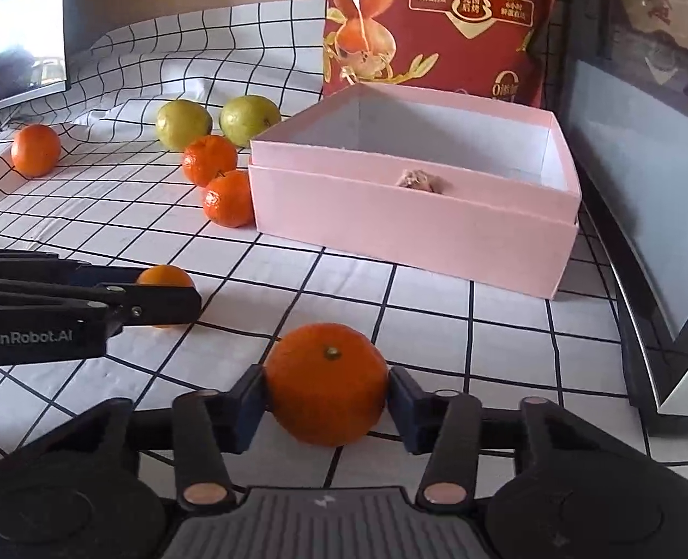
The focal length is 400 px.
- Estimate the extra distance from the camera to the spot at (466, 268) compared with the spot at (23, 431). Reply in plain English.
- The spot at (466, 268) is farther by 8.6 centimeters.
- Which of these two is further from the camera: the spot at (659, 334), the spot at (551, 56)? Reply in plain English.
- The spot at (551, 56) is more distant.
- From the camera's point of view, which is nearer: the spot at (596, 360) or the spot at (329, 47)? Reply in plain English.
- Going with the spot at (596, 360).
